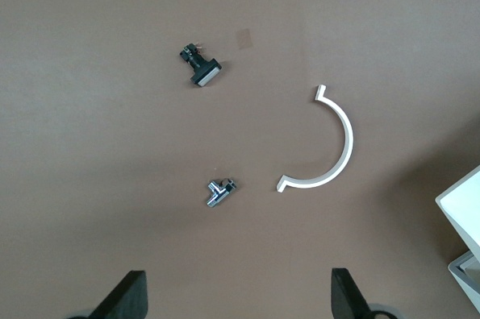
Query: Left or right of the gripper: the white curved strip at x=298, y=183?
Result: Right
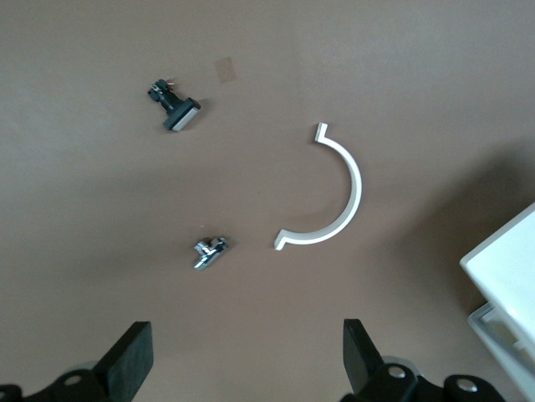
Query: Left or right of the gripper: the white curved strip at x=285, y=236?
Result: Right
